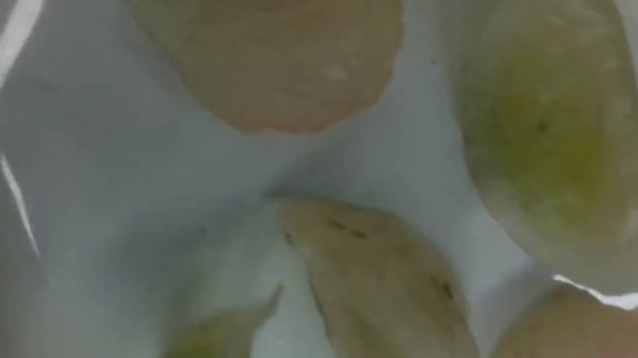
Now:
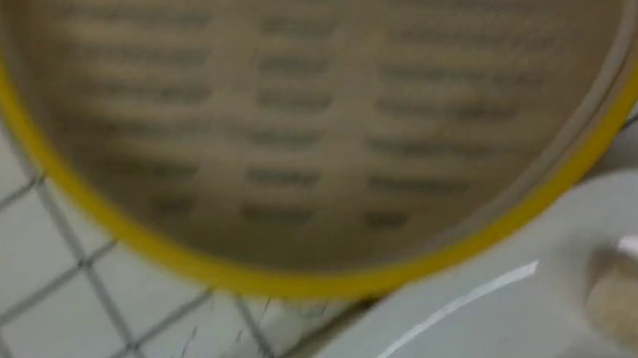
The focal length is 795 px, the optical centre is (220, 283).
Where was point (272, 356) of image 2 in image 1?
out of view
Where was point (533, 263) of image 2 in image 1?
out of view
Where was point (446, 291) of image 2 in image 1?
out of view
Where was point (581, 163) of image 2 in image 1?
out of view
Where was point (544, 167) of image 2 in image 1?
out of view
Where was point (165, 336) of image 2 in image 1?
out of view
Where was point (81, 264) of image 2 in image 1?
out of view
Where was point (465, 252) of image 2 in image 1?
out of view
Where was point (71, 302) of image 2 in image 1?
out of view
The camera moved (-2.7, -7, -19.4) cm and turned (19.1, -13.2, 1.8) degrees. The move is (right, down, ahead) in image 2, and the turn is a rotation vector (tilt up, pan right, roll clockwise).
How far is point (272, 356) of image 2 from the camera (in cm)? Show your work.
Same point in image 1: out of view, so can't triangulate
Estimated depth ≈ 34.2 cm
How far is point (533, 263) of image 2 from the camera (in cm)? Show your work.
Same point in image 1: out of view, so can't triangulate
Estimated depth ≈ 33.5 cm
